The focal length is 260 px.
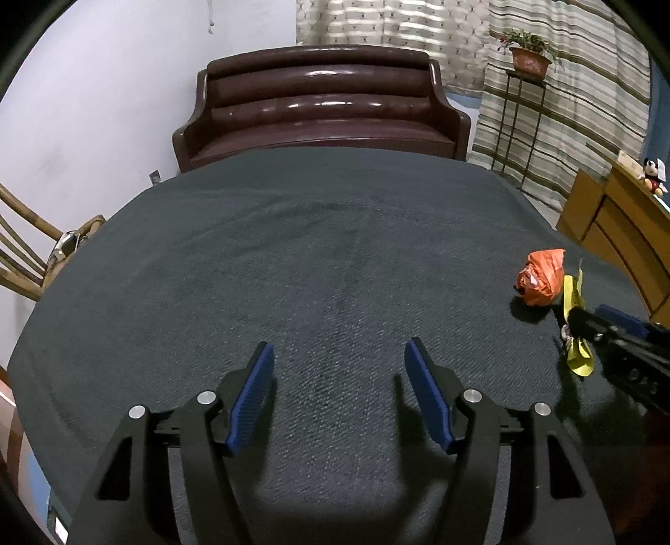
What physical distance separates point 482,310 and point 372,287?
0.08 m

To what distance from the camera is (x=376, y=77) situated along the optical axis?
1.46 metres

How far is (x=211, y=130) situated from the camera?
1.46 m

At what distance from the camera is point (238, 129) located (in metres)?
1.53

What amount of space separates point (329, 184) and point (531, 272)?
254mm

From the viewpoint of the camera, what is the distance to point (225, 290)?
181 millimetres

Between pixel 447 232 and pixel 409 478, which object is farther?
pixel 447 232

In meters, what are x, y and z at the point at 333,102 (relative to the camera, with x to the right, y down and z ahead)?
(-0.040, -1.285, 1.518)

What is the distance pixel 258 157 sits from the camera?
41.8 centimetres

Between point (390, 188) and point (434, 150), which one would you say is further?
point (434, 150)

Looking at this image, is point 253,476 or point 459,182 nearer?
point 253,476

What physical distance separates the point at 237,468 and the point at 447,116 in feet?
6.26

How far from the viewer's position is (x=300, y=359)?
14.4 centimetres

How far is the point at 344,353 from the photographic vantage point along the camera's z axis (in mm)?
146

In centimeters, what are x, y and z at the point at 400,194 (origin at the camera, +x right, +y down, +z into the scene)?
(7.8, -11.1, 30.5)

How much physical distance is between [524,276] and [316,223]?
0.19 metres

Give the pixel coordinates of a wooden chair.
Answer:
[25, 252]

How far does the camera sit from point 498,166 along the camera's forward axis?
1575mm

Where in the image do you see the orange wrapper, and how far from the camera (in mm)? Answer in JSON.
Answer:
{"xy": [540, 279], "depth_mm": 147}
